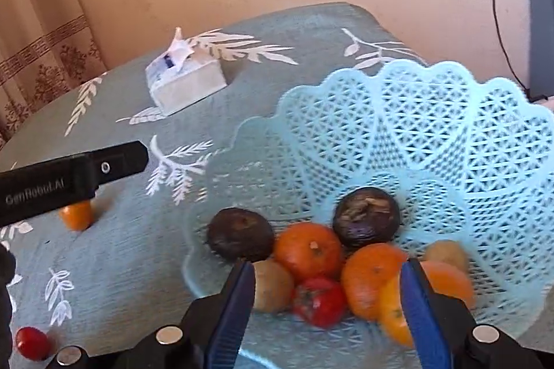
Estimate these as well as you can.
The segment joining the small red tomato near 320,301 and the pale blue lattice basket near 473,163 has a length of 134 mm.
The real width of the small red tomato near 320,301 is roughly 26 mm.
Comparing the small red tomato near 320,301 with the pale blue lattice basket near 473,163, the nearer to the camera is the small red tomato.
